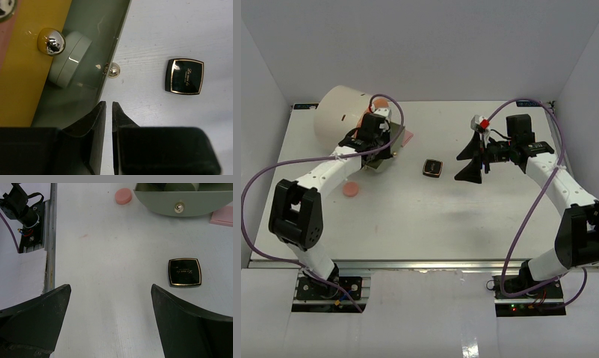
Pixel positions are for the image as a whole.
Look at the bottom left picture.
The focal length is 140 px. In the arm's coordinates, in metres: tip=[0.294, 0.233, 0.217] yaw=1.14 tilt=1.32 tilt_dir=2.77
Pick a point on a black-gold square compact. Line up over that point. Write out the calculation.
Black-gold square compact: pixel (185, 272)
Where the gripper would land: (133, 314)
Gap right in the image ≈ 0.120 m
Gap up in the image ≈ 0.083 m
Image right, in the arm's axes = (cos(yaw), sin(yaw)) = (cos(1.14), sin(1.14)) = (0.418, 0.909)
Image up, in the arm's axes = (-sin(yaw), cos(yaw)) = (-0.909, 0.418)
Move = gap right × image right + gap up × image up = 0.120 × (0.418, 0.909) + 0.083 × (-0.909, 0.418) = (-0.025, 0.144) m
New position = tip + move = (0.294, 0.233) + (-0.025, 0.144) = (0.269, 0.377) m
Length of the move = √((-0.025)² + 0.144²) = 0.146 m
Lined up already (within 0.02 m)? 0.146 ≥ 0.02, so no
